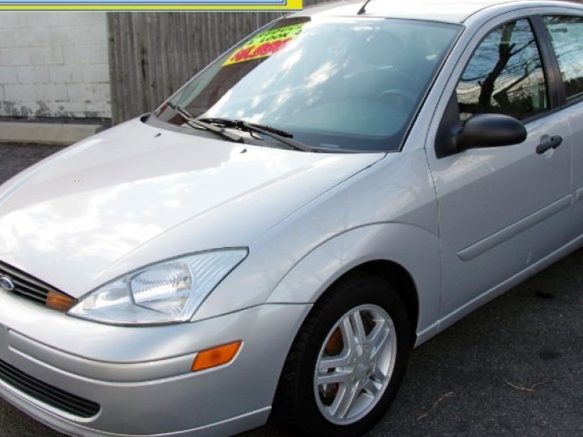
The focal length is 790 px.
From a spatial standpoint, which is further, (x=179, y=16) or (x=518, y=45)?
(x=179, y=16)

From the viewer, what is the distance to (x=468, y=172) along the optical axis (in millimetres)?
3429

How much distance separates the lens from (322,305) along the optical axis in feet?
9.38

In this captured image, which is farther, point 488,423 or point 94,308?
point 488,423

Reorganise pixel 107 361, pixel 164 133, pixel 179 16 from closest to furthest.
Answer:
pixel 107 361 → pixel 164 133 → pixel 179 16

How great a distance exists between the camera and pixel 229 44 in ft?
28.9

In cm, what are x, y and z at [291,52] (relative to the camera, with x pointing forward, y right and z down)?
(402, 0, -85)

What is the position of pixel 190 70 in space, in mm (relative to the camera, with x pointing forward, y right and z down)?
(8983, -1150, -1685)

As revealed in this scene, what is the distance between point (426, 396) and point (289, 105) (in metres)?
1.47

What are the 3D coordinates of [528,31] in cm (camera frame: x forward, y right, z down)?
(406, 124, -98)

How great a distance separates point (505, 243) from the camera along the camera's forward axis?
146 inches

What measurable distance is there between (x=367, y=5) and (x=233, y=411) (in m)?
2.40

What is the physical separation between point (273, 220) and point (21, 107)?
847 centimetres

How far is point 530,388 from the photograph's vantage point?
11.5 feet

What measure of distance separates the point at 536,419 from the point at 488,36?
1785 millimetres

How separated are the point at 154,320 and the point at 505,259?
6.15 feet

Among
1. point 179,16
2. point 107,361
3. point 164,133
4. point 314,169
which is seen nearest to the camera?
point 107,361

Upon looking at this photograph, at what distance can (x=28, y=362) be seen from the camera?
2736 millimetres

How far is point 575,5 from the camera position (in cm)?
462

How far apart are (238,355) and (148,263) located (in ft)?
1.42

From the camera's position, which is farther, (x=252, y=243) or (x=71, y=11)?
(x=71, y=11)

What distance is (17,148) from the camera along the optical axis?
8.81 meters

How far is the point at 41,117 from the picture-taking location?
10298 millimetres
